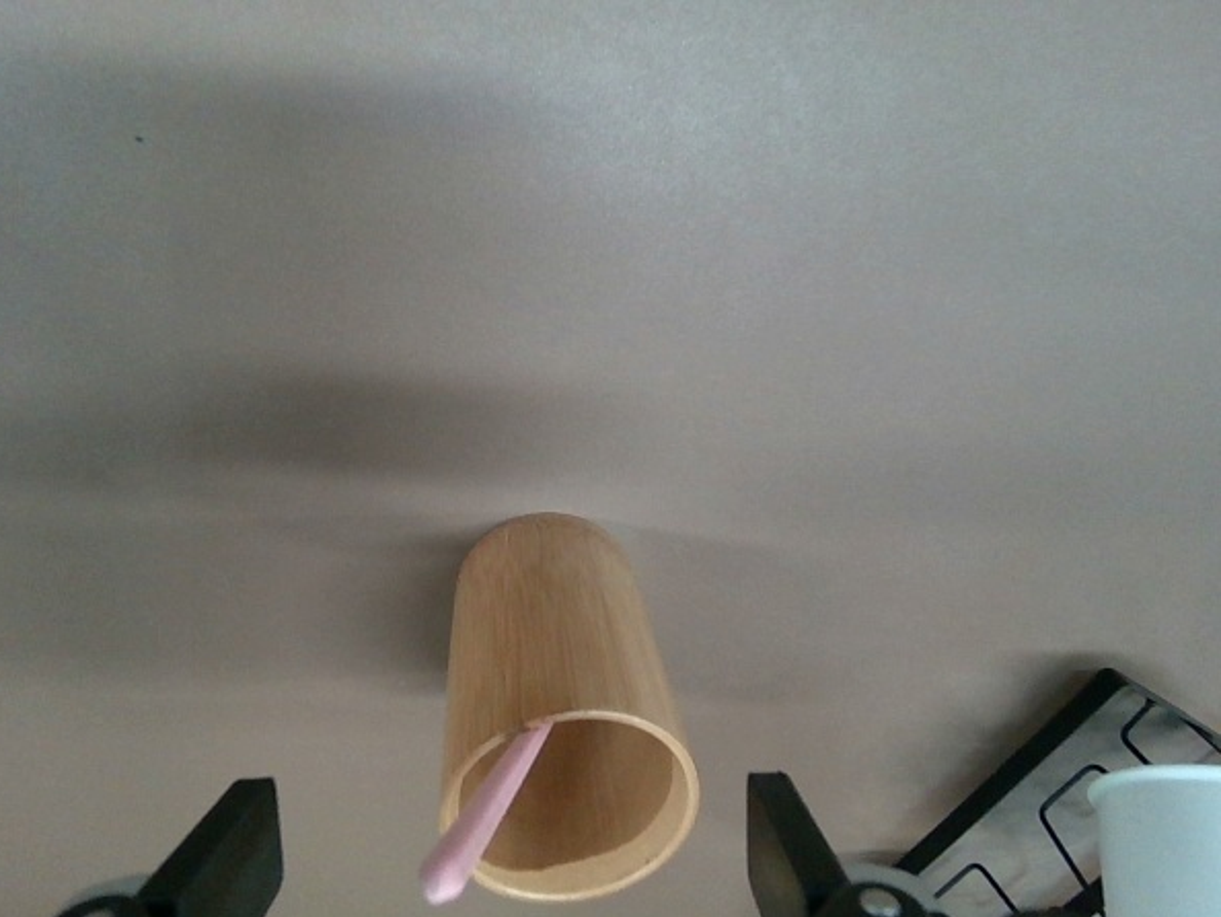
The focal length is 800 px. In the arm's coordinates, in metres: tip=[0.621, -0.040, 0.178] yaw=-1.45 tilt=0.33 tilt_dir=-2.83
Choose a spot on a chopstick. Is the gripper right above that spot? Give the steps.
Chopstick: at (488, 815)
Spot straight below the gripper: (508, 459)
Gap right in the image ~ -0.006 m
Gap up in the image ~ -0.008 m
Image right, in the arm's axes = (cos(yaw), sin(yaw)) = (cos(-1.45), sin(-1.45)) = (0.121, -0.993)
Image up, in the arm's axes = (-sin(yaw), cos(yaw)) = (0.993, 0.121)
Move = gap right * image right + gap up * image up = -0.006 * (0.121, -0.993) + (-0.008) * (0.993, 0.121) = (-0.009, 0.005) m
New position = tip + move = (0.621, -0.040) + (-0.009, 0.005) = (0.612, -0.035) m
Distance to move = sqrt((-0.009)**2 + 0.005**2) = 0.010 m
Lined up (within 0.02 m)? 0.010 < 0.02, so yes
